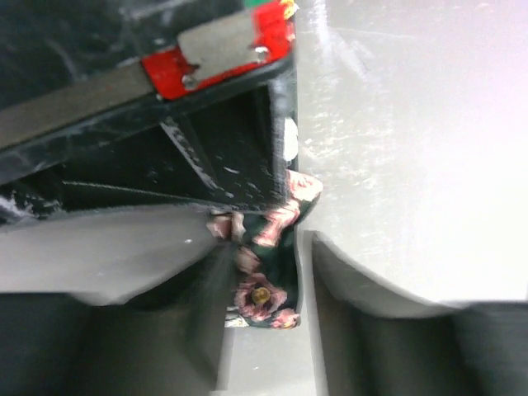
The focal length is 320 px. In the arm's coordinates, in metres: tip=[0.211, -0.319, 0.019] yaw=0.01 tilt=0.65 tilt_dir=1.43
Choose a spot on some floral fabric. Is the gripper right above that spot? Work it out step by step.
Floral fabric: at (266, 290)
Where the gripper would land: (270, 239)
Offset right in the picture ≈ -0.002 m
Offset up in the picture ≈ -0.023 m
Picture right, in the arm's axes = (cos(yaw), sin(yaw)) = (cos(0.01), sin(0.01)) = (1.000, 0.010)
Picture up, in the arm's axes = (-sin(yaw), cos(yaw)) = (-0.010, 1.000)
Move = offset right × picture right + offset up × picture up = -0.002 × (1.000, 0.010) + (-0.023) × (-0.010, 1.000) = (-0.002, -0.023) m
New position = tip + move = (0.211, -0.319) + (-0.002, -0.023) = (0.209, -0.342) m
Length of the move = √((-0.002)² + (-0.023)²) = 0.023 m
Lined up (within 0.02 m)? 0.023 ≥ 0.02, so no
